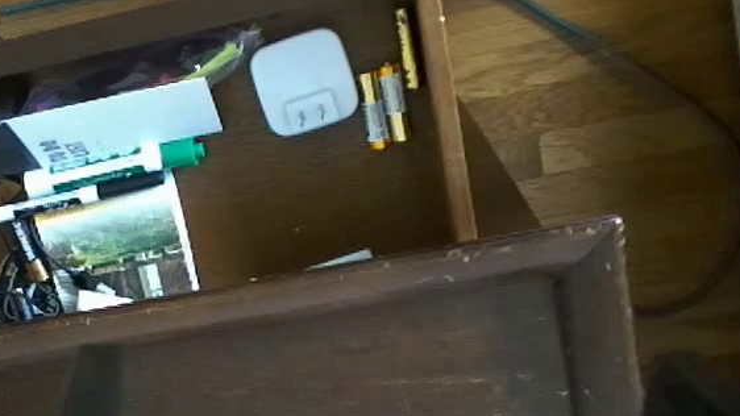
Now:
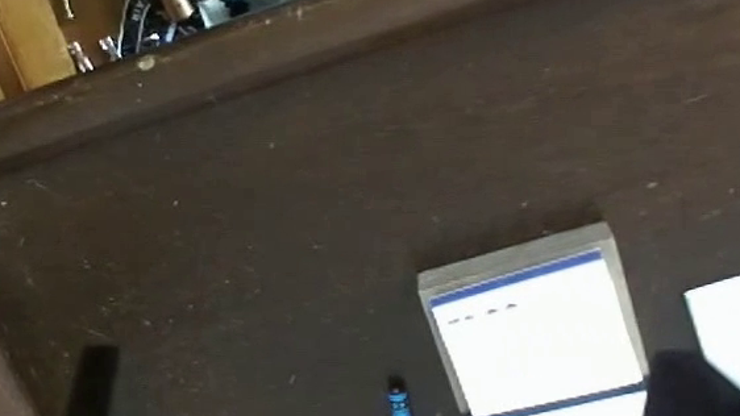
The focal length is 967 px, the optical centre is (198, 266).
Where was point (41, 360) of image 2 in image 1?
out of view
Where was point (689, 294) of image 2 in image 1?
out of view
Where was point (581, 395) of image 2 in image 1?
out of view
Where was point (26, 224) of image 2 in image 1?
out of view
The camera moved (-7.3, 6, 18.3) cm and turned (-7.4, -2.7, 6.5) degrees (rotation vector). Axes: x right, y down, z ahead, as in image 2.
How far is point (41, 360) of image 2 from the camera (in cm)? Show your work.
Same point in image 1: out of view, so can't triangulate
Depth by eye ≈ 47.8 cm
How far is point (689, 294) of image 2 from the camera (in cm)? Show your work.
Same point in image 1: out of view, so can't triangulate
Depth by eye ≈ 40.7 cm
